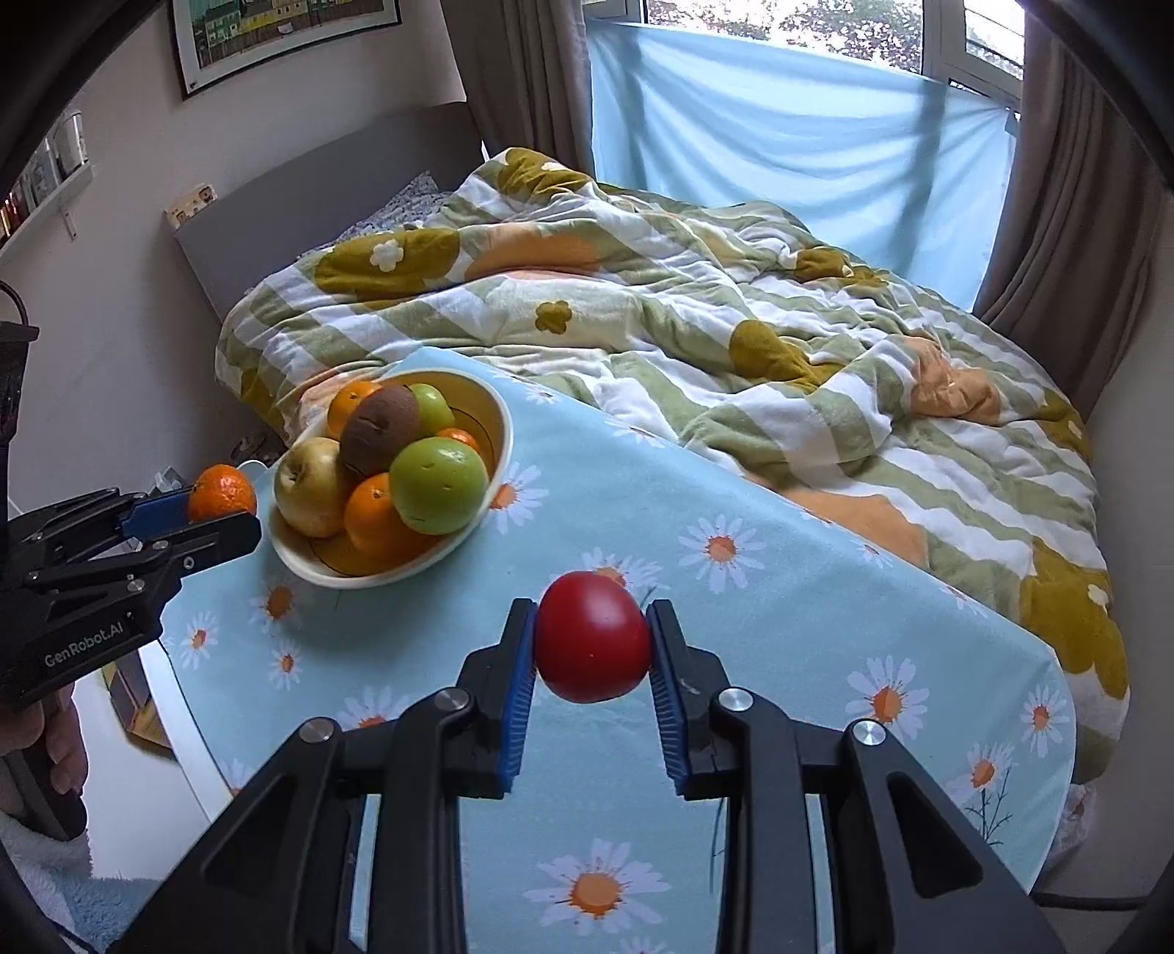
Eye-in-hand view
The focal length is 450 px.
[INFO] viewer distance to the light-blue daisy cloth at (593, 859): 17.6 centimeters
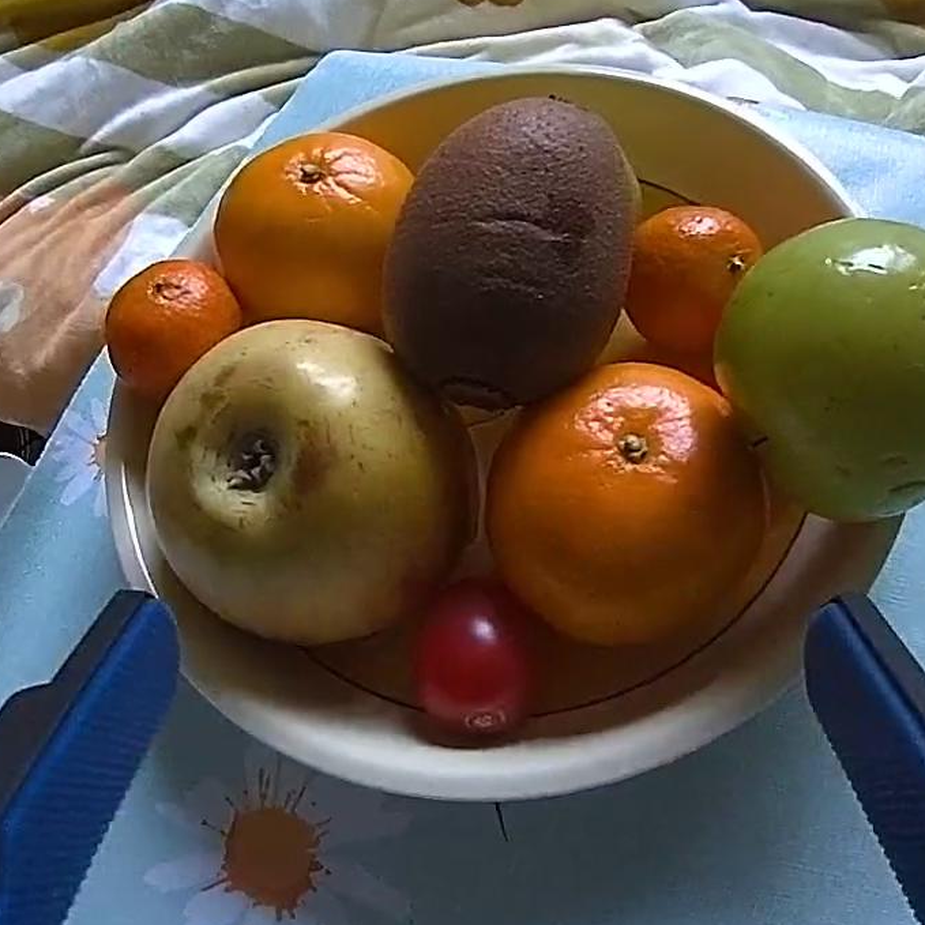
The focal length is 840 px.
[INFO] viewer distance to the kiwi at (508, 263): 15.4 centimeters
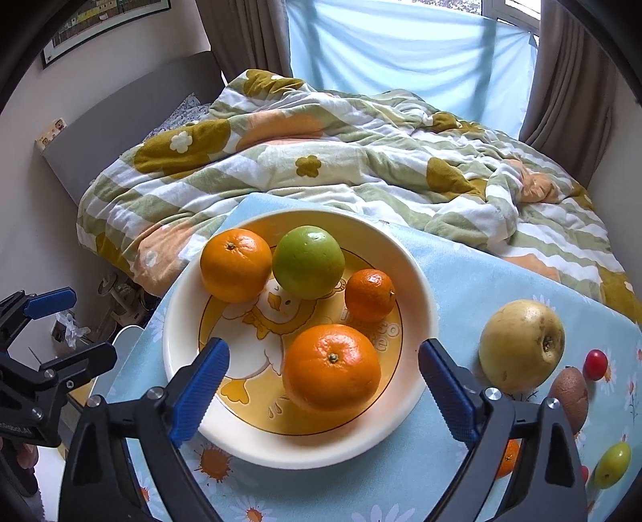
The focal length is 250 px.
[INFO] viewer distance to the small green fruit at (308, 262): 16.3 centimeters
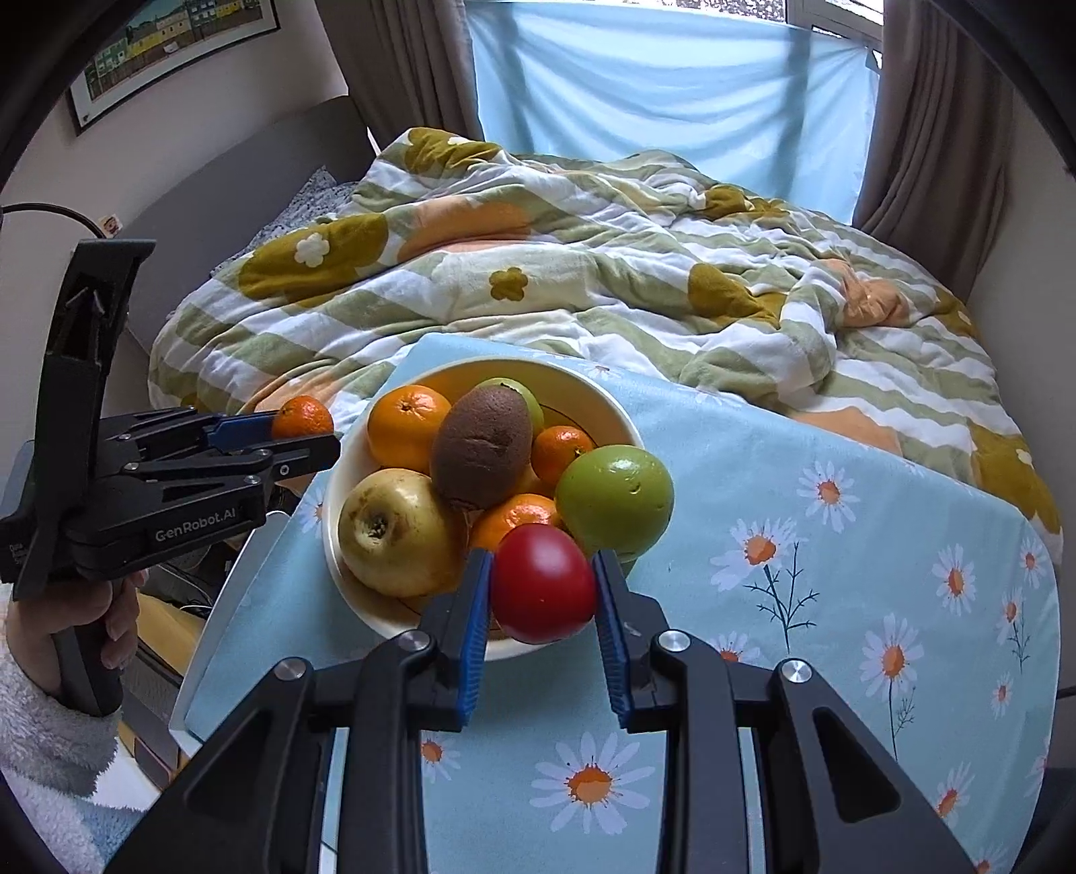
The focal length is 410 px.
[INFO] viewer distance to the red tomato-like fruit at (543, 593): 10.3 centimeters
